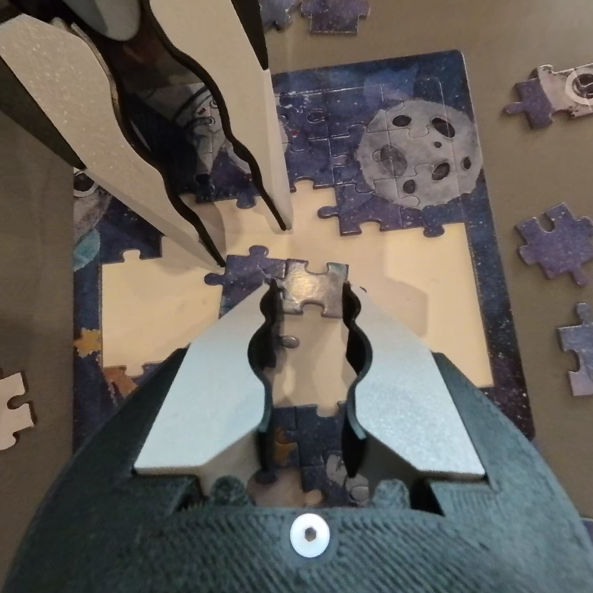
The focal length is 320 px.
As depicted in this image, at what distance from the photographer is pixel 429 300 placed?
154 millimetres

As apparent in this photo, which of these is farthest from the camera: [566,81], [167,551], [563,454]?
[566,81]

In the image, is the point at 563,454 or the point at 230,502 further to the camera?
the point at 563,454

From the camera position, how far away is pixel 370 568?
4.4cm

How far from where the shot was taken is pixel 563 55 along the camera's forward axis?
17.2 cm

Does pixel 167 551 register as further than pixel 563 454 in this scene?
No

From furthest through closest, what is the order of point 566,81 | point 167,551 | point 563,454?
point 566,81, point 563,454, point 167,551

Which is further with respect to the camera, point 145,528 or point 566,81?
point 566,81

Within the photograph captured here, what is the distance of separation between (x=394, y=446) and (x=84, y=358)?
0.16 m

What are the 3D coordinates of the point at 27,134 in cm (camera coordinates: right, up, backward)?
(-14.9, 8.9, -19.2)

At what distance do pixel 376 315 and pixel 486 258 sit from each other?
0.283 ft

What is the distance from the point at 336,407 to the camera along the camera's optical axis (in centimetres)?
14.9

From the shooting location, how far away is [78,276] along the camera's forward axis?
0.17 meters

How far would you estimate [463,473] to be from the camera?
0.06 metres

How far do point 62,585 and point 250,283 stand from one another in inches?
5.00

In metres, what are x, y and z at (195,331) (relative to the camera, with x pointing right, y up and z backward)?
(-0.050, -0.018, -0.162)

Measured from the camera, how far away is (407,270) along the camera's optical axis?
0.16 m

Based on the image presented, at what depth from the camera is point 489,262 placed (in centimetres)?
15.4

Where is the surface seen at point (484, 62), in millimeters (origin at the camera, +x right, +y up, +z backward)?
(102, 125, -175)

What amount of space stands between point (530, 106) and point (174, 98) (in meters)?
0.19

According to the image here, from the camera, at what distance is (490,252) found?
155 mm

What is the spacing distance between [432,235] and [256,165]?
0.298 ft

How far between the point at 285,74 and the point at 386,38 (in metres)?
0.06
